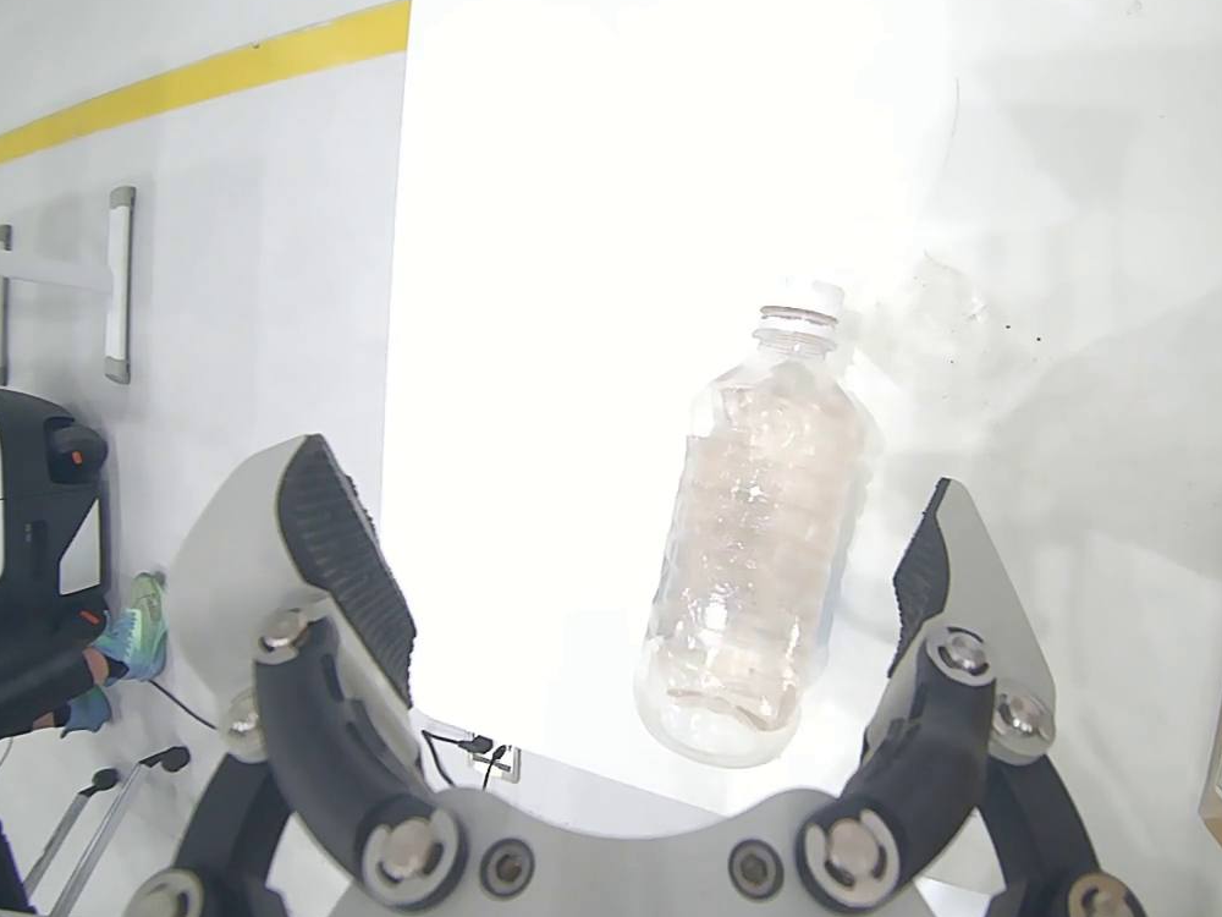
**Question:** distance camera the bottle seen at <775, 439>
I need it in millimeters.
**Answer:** Roughly 209 millimeters.

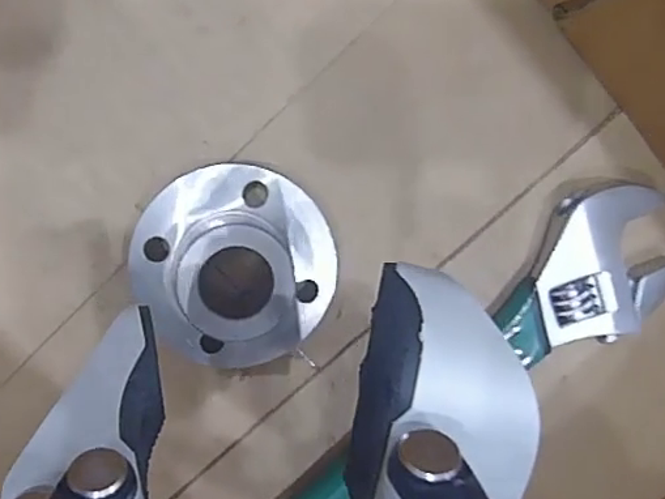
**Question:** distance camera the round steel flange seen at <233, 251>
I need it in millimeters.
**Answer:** Roughly 168 millimeters.

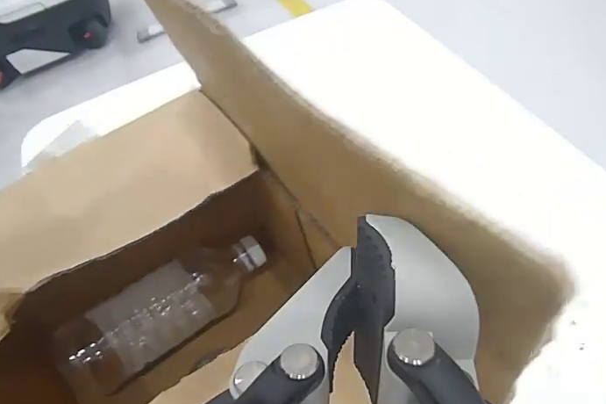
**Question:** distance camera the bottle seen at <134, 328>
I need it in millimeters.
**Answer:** Roughly 336 millimeters.

